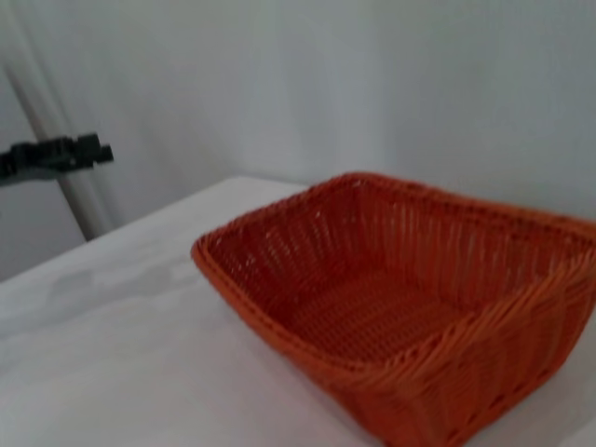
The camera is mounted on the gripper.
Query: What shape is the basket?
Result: It is roughly rectangular with rounded corners and sloping sides.
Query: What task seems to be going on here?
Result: Unclear; perhaps placing something in the basket
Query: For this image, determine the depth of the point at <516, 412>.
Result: The camera is separated from the point at <516, 412> by 40.5 cm.
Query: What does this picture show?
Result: An empty red-orange woven basket sits on a white surface in front of pale curtain-like material, with a dark object reaching in from the left.
